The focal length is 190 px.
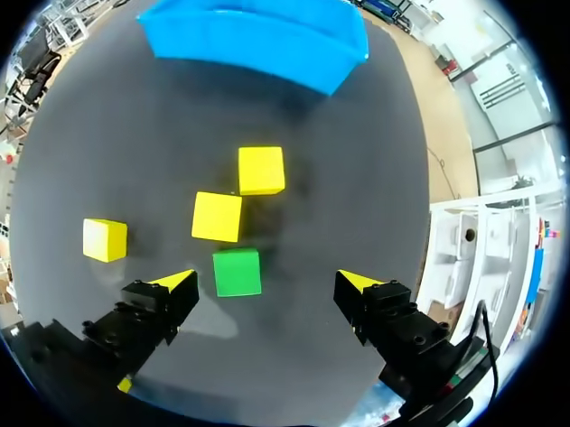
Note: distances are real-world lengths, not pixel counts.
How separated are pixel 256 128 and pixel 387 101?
168mm

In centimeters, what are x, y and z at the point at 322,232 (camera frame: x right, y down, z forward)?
(3.1, 1.5, 15.3)

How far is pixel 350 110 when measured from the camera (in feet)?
0.545

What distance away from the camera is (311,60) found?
132 millimetres

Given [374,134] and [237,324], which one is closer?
[237,324]

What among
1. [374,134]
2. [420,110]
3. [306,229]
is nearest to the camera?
[306,229]

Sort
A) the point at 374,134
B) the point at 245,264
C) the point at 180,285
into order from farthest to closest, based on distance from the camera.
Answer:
the point at 374,134 > the point at 245,264 > the point at 180,285

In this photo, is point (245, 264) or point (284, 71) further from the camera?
point (284, 71)

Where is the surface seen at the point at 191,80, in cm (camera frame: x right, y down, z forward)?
(-8.7, -12.6, 13.3)

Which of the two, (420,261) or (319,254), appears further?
(420,261)

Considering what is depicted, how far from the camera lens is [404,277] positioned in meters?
0.174

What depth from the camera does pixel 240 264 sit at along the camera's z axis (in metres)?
0.116

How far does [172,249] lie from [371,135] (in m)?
0.210

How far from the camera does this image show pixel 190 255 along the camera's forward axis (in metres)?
0.130

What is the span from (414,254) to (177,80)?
308 millimetres

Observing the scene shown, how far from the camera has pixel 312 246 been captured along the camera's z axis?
0.495ft

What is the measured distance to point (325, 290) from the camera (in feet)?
0.499

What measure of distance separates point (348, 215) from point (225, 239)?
4.06 inches

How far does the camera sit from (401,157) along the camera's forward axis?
0.179 m

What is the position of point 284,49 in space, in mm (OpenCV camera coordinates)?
(2, -146, 123)

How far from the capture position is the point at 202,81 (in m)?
0.136

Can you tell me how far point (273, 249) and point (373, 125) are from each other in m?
0.160

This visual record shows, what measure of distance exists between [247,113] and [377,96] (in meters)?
0.156
